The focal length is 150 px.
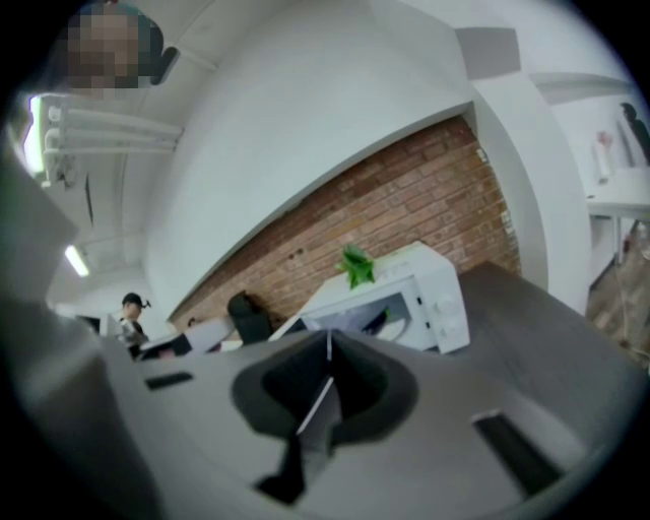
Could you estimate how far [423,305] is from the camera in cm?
32.0

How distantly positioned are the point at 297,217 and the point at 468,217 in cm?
82.9

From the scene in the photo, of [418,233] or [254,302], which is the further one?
[254,302]

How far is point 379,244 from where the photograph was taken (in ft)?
2.256

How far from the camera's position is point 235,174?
0.732 m

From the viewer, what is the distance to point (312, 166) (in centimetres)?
57.6

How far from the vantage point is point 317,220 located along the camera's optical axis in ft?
2.506

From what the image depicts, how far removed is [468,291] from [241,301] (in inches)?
47.38

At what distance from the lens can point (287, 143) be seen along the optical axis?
58.8 cm

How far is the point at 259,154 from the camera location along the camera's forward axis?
65.1 cm

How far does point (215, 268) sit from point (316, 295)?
100.1 centimetres

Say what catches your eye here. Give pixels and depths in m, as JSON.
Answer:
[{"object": "microwave", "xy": [433, 290], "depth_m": 0.278}, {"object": "eggplant", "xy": [380, 321], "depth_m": 0.488}]

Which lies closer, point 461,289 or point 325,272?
point 461,289

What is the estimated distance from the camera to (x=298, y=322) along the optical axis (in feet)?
1.372

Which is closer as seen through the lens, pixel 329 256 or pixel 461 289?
pixel 461 289

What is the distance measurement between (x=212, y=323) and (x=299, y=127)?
0.771 meters

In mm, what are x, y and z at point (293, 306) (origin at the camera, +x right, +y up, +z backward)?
(-225, -315, -950)

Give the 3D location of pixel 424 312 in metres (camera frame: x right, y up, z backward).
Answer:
(0.232, -0.133, -0.323)
